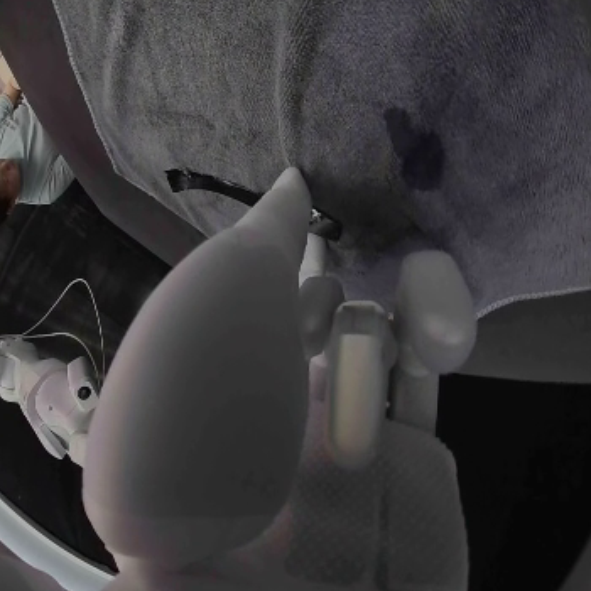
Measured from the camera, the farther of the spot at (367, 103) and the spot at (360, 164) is the spot at (360, 164).
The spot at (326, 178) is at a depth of 103 millimetres.
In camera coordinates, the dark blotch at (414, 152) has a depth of 72 millimetres.
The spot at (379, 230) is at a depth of 115 millimetres.
